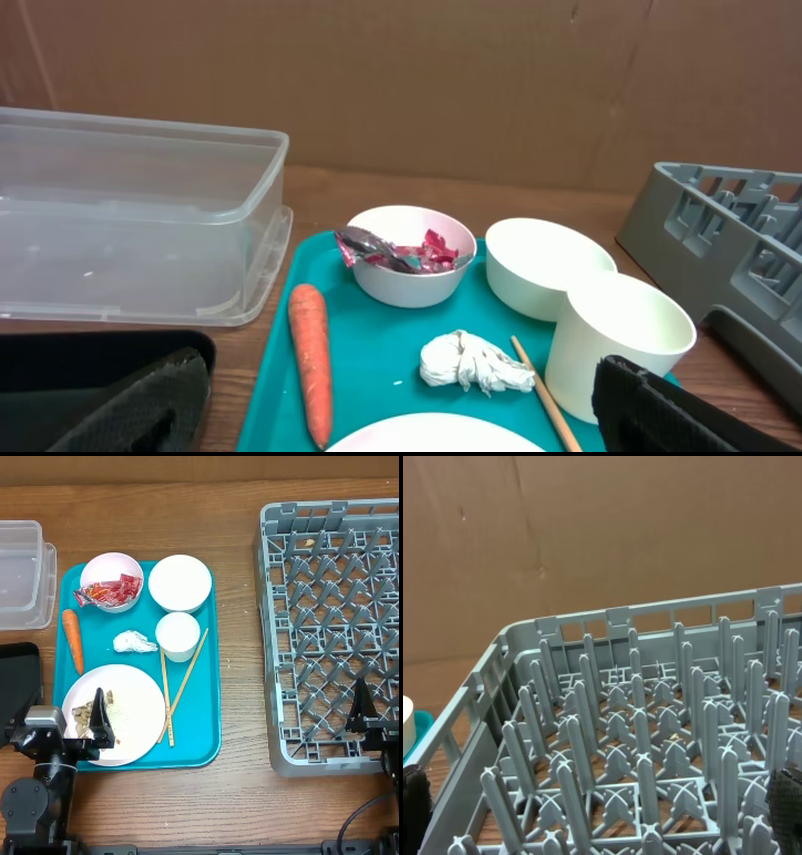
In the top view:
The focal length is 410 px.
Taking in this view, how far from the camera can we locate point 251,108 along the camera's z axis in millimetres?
565

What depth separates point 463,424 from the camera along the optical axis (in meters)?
0.237

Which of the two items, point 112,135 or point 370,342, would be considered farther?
point 112,135

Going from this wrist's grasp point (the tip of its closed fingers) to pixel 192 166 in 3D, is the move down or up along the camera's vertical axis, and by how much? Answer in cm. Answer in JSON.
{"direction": "up", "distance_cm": 9.8}

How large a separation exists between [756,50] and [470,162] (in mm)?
411

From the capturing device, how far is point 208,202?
451mm

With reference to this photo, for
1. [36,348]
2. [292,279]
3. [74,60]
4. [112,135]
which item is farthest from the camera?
[74,60]

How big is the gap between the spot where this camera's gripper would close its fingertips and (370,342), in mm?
230

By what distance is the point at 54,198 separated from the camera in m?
0.440

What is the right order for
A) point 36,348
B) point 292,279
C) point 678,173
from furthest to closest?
point 678,173 > point 292,279 > point 36,348

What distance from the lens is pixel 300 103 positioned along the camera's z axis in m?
0.564

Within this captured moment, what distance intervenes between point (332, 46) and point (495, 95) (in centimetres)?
23.0

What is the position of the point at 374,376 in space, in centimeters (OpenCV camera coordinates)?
(-2.0, 10.6, 28.9)

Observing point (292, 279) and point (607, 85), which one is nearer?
point (292, 279)

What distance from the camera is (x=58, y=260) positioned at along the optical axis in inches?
11.02

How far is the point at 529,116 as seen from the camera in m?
0.581

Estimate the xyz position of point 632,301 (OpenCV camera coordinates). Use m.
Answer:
(0.156, 0.049, 0.275)

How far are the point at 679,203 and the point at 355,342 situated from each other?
0.361m

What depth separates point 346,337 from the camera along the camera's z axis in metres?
0.318

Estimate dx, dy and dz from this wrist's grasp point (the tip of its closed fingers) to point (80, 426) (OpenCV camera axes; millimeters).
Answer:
(-47, -4, -36)

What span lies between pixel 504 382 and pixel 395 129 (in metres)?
0.404

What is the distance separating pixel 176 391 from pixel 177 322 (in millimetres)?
267

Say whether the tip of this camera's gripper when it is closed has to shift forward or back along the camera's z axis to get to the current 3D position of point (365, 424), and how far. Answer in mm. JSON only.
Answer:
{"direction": "forward", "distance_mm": 162}

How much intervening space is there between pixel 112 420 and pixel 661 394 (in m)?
0.095

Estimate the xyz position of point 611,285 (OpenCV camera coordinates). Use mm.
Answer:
(142, 39, 276)

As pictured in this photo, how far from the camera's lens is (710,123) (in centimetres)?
59.6

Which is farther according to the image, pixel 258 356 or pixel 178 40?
pixel 178 40
